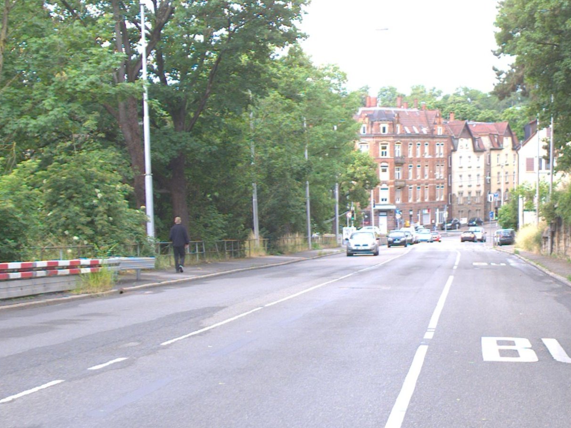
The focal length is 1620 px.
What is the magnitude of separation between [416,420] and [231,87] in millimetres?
52541

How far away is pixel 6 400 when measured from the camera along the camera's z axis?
1372 centimetres

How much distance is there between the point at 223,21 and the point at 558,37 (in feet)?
53.8

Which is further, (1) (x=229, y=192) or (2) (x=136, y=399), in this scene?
(1) (x=229, y=192)

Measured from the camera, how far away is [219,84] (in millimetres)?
66246

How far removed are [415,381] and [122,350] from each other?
488cm

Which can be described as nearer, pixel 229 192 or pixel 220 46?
pixel 220 46

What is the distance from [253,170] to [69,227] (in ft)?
94.7

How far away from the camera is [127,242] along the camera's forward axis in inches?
1860

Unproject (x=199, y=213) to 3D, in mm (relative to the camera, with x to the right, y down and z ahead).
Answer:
(-3505, -39, 66090)

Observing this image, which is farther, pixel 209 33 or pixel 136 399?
pixel 209 33

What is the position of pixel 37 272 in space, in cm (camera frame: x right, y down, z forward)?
(-504, 119, 3298)

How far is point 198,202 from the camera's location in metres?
66.1

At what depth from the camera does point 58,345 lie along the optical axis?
20.2 metres

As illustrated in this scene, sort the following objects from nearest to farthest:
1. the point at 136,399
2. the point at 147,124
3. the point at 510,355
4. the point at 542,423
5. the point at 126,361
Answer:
the point at 542,423 < the point at 136,399 < the point at 126,361 < the point at 510,355 < the point at 147,124

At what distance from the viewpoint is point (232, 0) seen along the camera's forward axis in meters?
60.4

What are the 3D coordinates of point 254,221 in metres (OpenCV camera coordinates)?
(-1.48, 0.36, 78.55)

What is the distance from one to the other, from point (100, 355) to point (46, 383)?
342 cm

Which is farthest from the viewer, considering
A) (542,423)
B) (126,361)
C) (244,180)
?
(244,180)

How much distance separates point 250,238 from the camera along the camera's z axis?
7653cm

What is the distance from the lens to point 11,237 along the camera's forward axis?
123 ft

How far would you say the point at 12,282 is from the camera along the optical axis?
31.1m

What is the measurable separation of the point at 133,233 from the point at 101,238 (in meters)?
1.08
